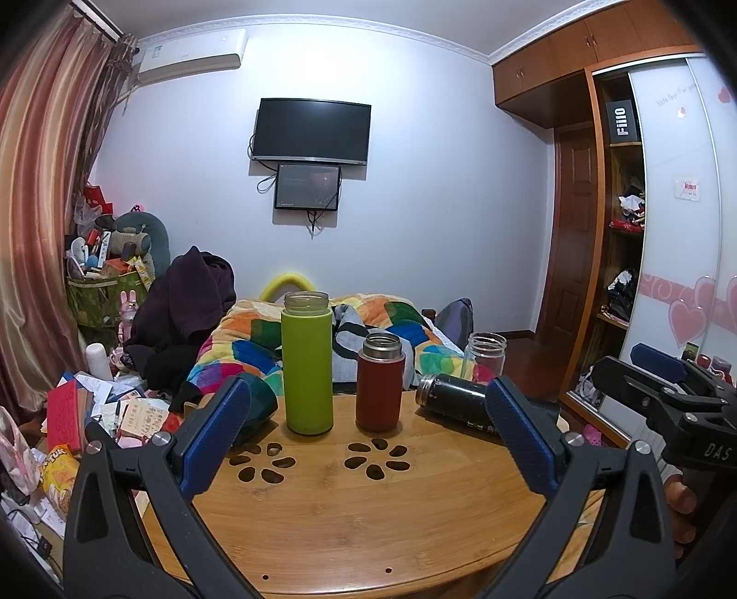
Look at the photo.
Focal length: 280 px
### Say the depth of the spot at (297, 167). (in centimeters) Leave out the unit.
157.9

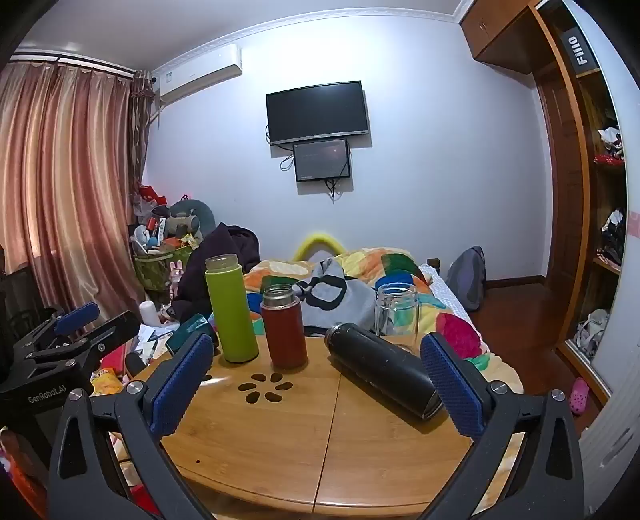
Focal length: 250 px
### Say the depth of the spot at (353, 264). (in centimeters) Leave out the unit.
109.1

